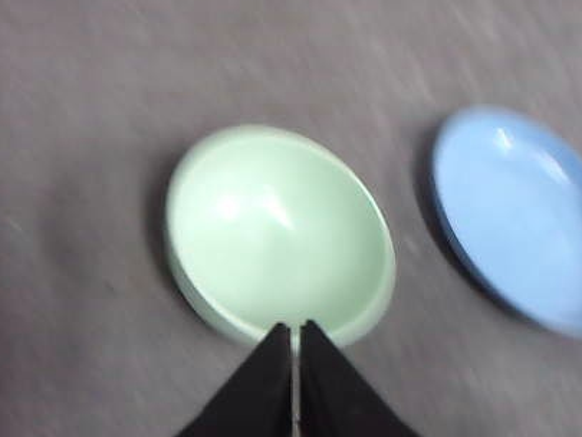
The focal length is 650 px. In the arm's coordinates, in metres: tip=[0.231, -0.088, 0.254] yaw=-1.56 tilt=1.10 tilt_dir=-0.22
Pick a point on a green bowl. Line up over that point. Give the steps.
Green bowl: at (278, 233)
Going straight down, the gripper lands: below the picture
Offset right in the picture ≈ 0.079 m
Offset up in the picture ≈ 0.186 m
Picture right, in the arm's axes = (cos(yaw), sin(yaw)) = (cos(-1.56), sin(-1.56)) = (0.011, -1.000)
Picture up, in the arm's axes = (-sin(yaw), cos(yaw)) = (1.000, 0.011)
Move = offset right × picture right + offset up × picture up = 0.079 × (0.011, -1.000) + 0.186 × (1.000, 0.011) = (0.187, -0.077) m
Goal = tip + move = (0.231, -0.088) + (0.187, -0.077) = (0.418, -0.165) m
Length of the move = √(0.187² + (-0.077)²) = 0.202 m
Lined up before moving (within 0.02 m)? 0.202 ≥ 0.02, so no
